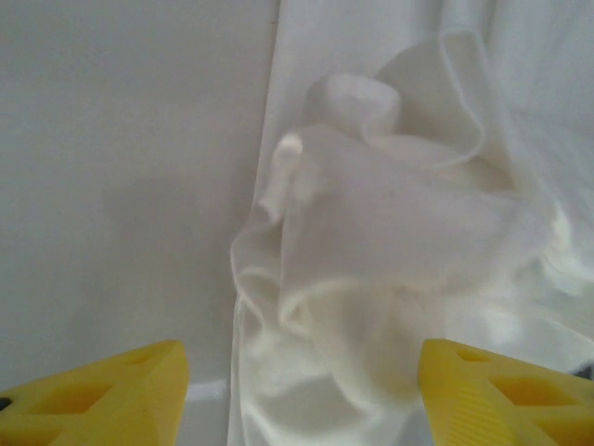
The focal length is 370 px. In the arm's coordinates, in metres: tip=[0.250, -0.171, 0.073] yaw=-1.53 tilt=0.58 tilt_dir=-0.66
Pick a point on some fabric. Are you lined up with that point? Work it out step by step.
Fabric: pixel (359, 203)
Where the gripper would land: (263, 322)
Error right in the picture: about 0.025 m
Error up in the picture: about 0.040 m
Picture right, in the arm's axes = (cos(yaw), sin(yaw)) = (cos(-1.53), sin(-1.53)) = (0.041, -0.999)
Picture up, in the arm's axes = (-sin(yaw), cos(yaw)) = (0.999, 0.041)
Move = error right * picture right + error up * picture up = 0.025 * (0.041, -0.999) + 0.040 * (0.999, 0.041) = (0.041, -0.023) m
New position = tip + move = (0.250, -0.171) + (0.041, -0.023) = (0.291, -0.194) m
Distance to move = sqrt(0.041^2 + (-0.023)^2) = 0.047 m
Lined up (within 0.02 m)? 0.047 >= 0.02, so no
